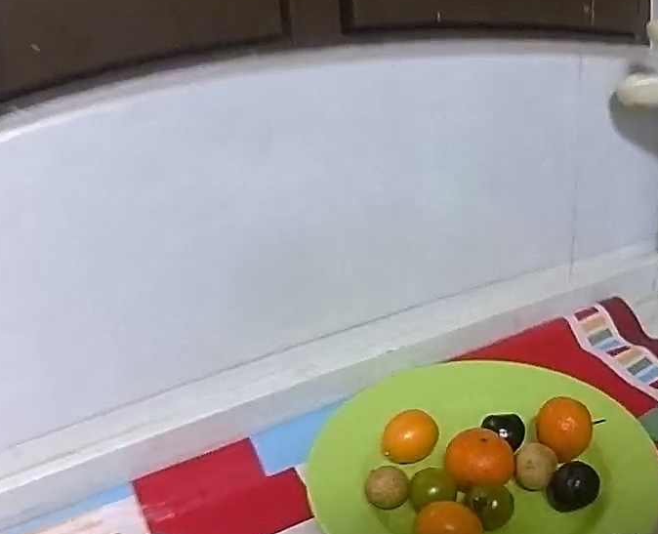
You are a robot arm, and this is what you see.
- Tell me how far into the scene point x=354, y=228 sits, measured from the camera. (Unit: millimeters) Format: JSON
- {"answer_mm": 395}
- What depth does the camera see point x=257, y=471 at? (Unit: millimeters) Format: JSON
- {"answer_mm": 364}
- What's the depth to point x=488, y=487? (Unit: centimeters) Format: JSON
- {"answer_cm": 30.9}
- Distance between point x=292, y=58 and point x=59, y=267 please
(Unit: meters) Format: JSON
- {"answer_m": 0.190}
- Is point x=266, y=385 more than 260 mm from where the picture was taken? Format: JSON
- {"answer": true}
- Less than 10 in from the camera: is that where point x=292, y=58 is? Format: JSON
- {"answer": false}
